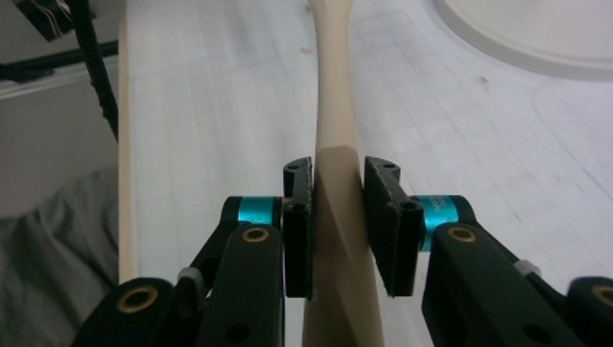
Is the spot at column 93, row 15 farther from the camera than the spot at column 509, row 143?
yes
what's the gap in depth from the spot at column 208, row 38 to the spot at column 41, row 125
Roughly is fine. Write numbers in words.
thirty inches
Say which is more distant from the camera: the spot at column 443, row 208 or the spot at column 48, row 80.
the spot at column 48, row 80
